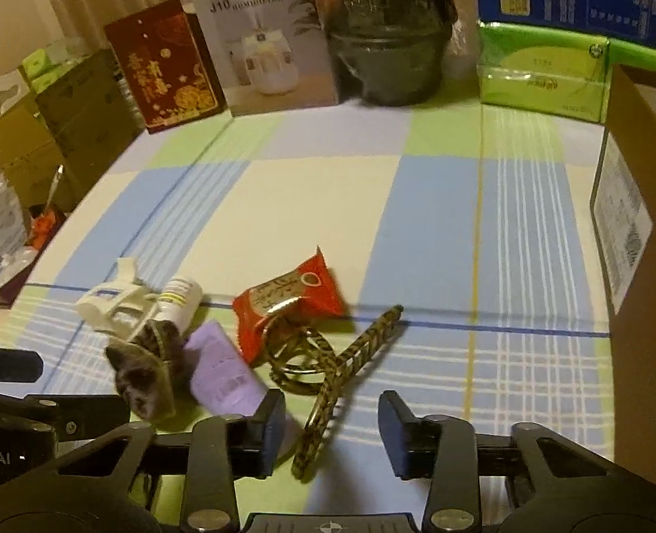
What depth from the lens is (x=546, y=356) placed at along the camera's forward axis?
0.651 ft

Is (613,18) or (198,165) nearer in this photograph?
(613,18)

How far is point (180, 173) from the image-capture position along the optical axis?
15.90 inches

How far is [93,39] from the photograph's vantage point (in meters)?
1.358

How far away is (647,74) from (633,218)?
10.5 centimetres

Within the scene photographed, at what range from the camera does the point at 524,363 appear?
199 mm

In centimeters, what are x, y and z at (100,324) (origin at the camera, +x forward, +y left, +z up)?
(24.9, 15.4, -3.6)

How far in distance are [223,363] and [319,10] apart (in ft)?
1.133

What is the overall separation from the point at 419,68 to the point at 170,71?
28.2 centimetres

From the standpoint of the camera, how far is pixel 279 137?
0.411m

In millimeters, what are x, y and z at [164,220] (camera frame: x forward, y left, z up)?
(352, 146, 43)

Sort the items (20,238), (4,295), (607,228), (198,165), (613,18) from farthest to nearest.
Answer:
(20,238)
(4,295)
(198,165)
(613,18)
(607,228)

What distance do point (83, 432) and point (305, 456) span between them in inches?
4.04

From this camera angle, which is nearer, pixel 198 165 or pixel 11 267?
pixel 198 165

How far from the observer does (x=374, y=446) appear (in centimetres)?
18.5

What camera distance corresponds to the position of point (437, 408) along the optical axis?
193 mm

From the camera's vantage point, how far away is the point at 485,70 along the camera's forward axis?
14.15 inches

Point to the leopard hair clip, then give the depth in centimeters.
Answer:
(331, 365), 21.0 centimeters
